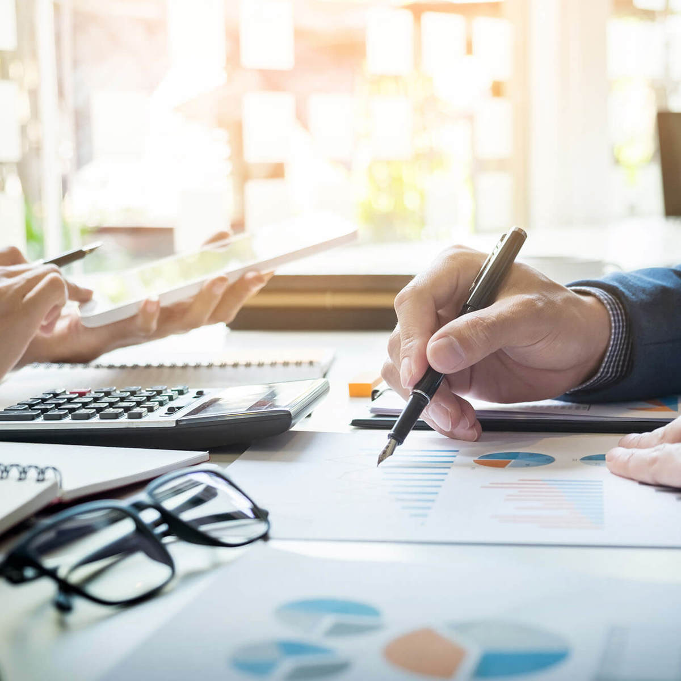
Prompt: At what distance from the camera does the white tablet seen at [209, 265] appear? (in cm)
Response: Depth: 89.0 centimetres.

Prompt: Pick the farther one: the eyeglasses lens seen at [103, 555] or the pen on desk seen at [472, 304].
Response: The more distant is the pen on desk.

